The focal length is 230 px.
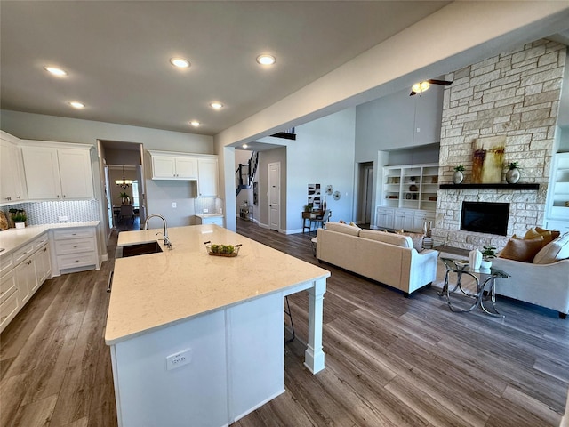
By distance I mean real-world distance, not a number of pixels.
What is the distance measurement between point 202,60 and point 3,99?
334 centimetres

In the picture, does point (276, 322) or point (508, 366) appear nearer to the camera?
point (276, 322)

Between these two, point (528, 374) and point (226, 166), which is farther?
point (226, 166)

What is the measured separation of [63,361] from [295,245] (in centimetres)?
478

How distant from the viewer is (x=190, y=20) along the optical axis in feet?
5.86

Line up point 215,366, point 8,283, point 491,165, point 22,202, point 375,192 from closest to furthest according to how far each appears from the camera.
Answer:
point 215,366 < point 8,283 < point 22,202 < point 491,165 < point 375,192

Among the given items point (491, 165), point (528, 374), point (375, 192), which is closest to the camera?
point (528, 374)

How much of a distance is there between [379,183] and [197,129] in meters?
6.21

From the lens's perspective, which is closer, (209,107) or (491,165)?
(209,107)

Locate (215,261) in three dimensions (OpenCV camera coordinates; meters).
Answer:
(-0.64, 0.45, 2.17)

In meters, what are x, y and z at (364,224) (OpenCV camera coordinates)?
(3.28, 0.45, 9.48)

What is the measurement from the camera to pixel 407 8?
1669mm

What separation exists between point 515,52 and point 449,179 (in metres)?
2.80

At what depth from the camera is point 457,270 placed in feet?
9.89

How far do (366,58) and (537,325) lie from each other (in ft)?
11.5

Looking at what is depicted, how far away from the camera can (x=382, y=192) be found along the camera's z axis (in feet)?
27.5

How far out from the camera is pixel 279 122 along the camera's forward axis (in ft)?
11.4

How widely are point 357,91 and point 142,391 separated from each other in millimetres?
2822

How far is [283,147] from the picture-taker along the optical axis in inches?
296

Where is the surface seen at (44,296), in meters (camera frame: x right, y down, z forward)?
(-3.38, 1.17, 3.27)

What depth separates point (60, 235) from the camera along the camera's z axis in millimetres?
3898

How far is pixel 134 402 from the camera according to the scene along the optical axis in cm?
120

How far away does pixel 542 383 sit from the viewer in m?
1.88
